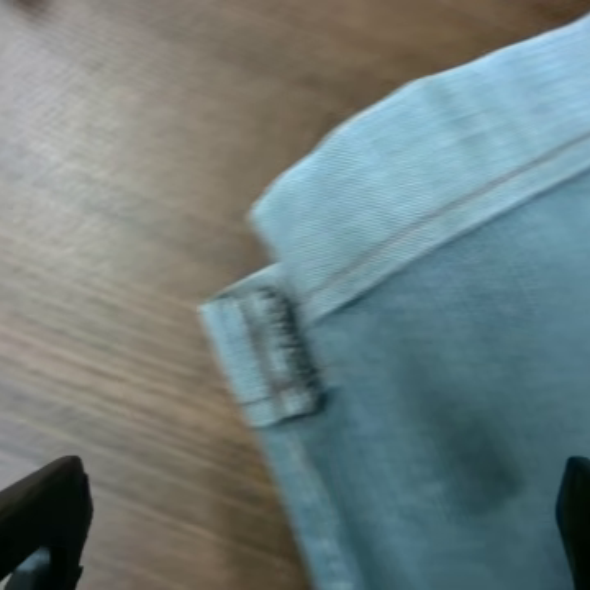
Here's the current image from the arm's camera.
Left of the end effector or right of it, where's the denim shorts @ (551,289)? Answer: right
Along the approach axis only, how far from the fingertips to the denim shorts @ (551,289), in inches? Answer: 2.2 inches
